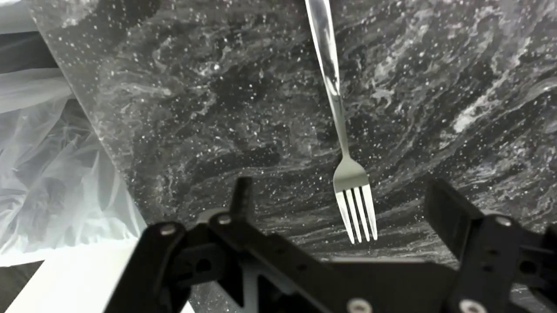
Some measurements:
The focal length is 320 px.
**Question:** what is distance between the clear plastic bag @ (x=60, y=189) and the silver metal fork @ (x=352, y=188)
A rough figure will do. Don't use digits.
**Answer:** fifty-five centimetres

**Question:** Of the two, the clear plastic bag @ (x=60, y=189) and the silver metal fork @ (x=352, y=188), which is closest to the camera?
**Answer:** the silver metal fork

